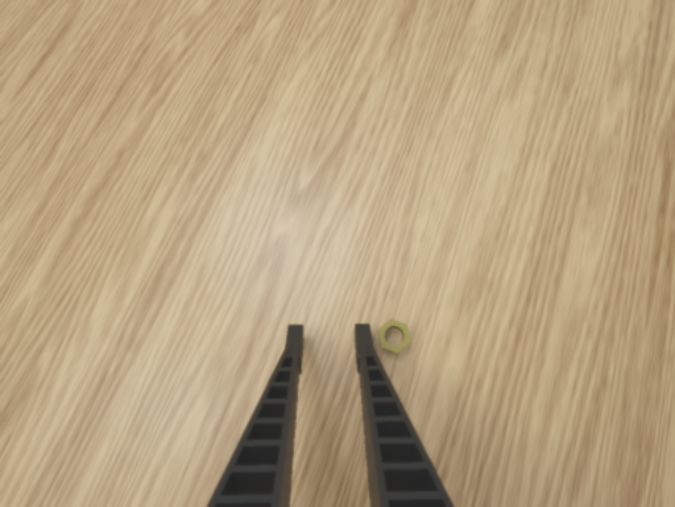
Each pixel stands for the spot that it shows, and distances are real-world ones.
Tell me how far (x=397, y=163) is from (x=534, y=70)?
94 mm

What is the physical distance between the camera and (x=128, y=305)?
0.622ft

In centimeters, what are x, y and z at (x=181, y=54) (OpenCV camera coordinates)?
(-9.3, -11.7, 23.7)

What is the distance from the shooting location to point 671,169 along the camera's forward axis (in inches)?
7.63

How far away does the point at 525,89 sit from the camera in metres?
0.214

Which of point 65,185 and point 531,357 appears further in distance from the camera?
point 65,185

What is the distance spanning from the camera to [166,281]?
0.192 m

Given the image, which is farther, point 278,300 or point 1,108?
point 1,108

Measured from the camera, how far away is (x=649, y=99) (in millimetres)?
207

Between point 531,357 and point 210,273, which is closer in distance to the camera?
point 531,357

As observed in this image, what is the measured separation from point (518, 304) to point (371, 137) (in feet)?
0.359

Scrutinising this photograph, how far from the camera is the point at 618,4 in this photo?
0.747 feet

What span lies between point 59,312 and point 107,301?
0.076ft

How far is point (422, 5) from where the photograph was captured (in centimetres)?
23.7

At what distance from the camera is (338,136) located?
21.2 cm

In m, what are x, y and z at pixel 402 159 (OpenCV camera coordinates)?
(0.033, -0.048, 0.205)

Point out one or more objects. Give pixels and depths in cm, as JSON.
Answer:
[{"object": "nut", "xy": [401, 329], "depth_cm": 17.2}]

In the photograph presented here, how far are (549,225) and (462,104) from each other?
0.078 m
